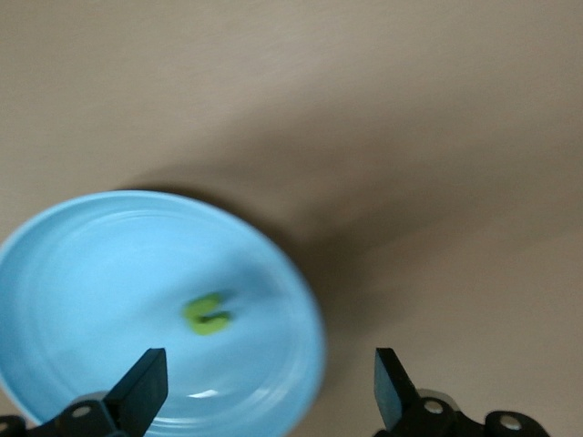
**Is the separation between the blue plate at (274, 264) and the tool tip below 7 centimetres?**
Yes

